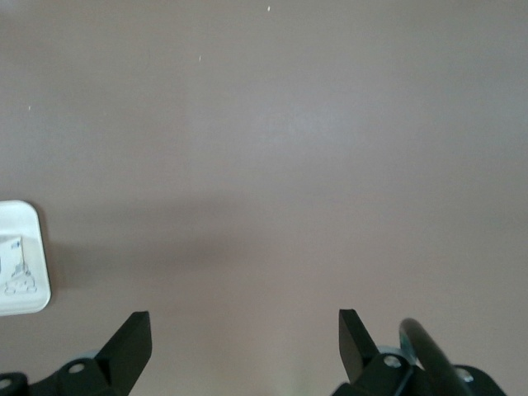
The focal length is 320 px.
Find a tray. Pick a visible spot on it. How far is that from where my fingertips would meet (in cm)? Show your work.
Where the fingertips would meet: pixel (244, 315), depth ≈ 16.4 cm
Tray: pixel (21, 289), depth ≈ 62.1 cm
Ahead = object depth - fingertip depth = 62.1 - 16.4 = 45.7 cm
Right of the fingertips ≈ -46.8 cm
Down from the fingertips ≈ 11.7 cm
Total distance = √(ahead² + right² + down²) = √(45.7² + (-46.8)² + 11.7²) = 66.5 cm
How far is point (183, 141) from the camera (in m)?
0.610
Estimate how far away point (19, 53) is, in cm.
57.1
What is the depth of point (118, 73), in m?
0.586
